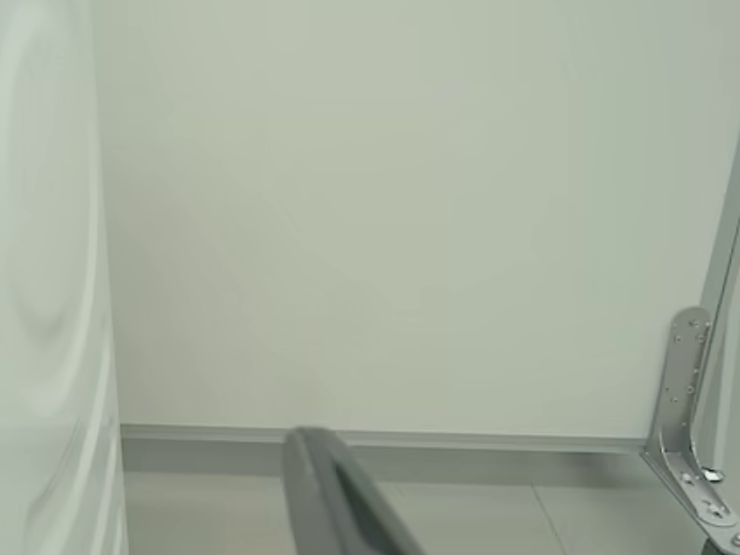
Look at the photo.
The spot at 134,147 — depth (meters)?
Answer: 0.813 m
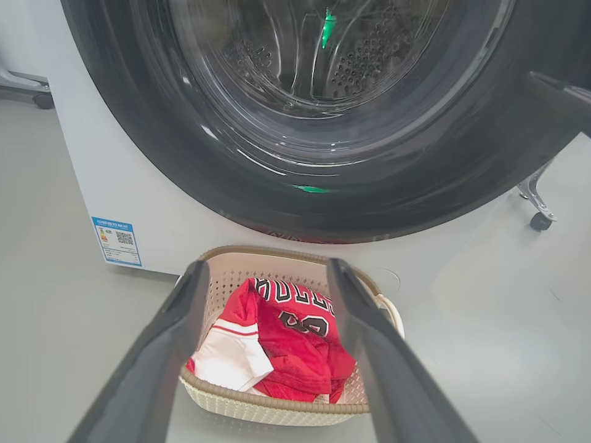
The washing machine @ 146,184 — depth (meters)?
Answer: 0.395 m
